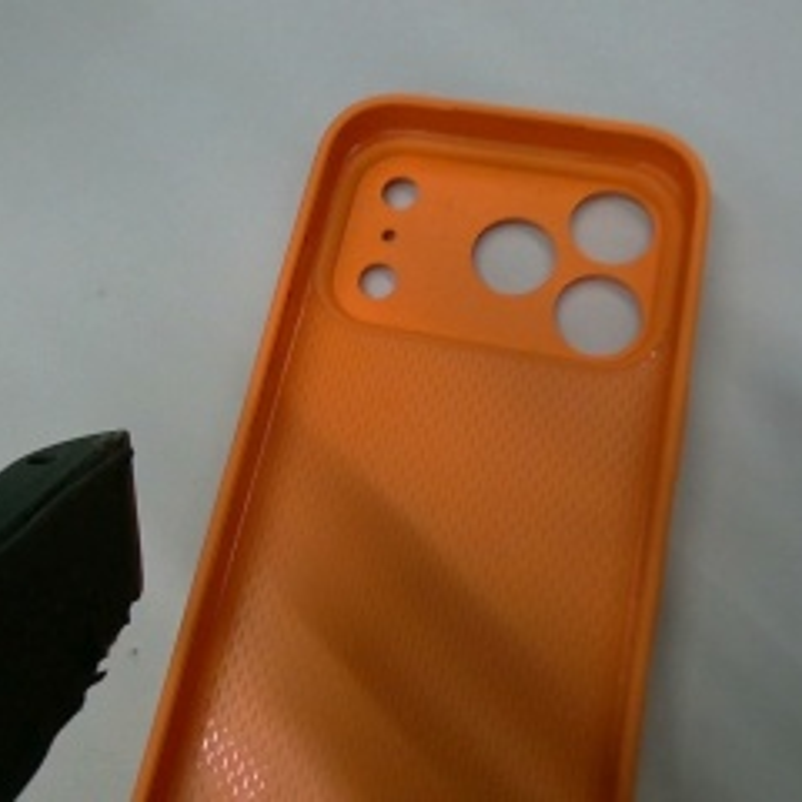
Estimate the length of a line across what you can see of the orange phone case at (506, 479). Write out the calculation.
True span ≈ 7.9 cm
Opposite edges: (234, 441), (671, 502)
Apparent span = √((671 − 234)² + (502 − 441)²) = 441 px
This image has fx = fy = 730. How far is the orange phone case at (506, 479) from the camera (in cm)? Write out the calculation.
Depth = focal length × true span ÷ apparent span = 730 × 7.9 ÷ 441 = 13.1 cm
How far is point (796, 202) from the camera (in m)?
0.146
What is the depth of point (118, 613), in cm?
7.4
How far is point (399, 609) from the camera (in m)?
0.127
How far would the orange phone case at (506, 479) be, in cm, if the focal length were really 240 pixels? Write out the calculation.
Depth = focal length × true span ÷ apparent span = 240 × 7.9 ÷ 441 = 4.3 cm
